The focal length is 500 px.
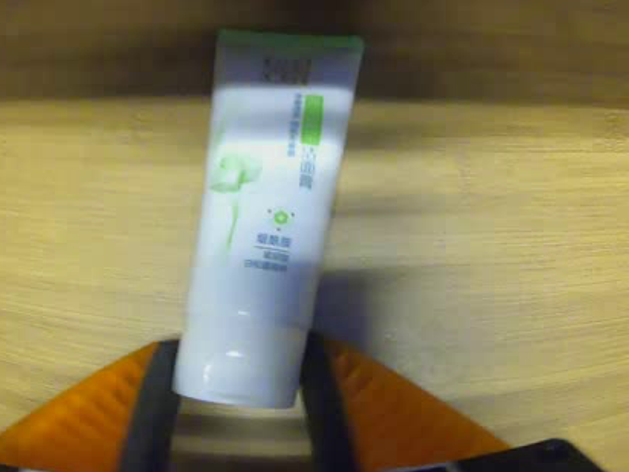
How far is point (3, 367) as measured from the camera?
0.169 metres

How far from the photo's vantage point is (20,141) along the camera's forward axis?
0.179m

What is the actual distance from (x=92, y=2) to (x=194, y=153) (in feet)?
0.334

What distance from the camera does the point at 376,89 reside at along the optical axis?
18.7 centimetres

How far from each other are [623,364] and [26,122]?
0.279 m

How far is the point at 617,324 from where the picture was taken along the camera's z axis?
178 mm

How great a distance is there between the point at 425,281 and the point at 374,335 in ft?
0.092

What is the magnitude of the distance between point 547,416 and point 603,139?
13.1 centimetres

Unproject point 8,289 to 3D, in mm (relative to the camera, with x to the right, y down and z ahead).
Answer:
(-119, 30, 173)

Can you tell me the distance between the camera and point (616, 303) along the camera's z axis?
179 mm

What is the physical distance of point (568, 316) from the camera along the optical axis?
178 millimetres

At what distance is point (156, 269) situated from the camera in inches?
6.90

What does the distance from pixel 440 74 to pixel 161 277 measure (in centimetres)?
14.1

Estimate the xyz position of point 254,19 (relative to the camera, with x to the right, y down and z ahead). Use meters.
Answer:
(-0.023, -0.103, 0.188)

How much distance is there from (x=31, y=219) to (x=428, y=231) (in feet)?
0.502

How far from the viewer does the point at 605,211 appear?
183 mm

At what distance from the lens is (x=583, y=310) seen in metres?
0.179

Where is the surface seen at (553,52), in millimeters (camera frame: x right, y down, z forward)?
(110, -87, 191)
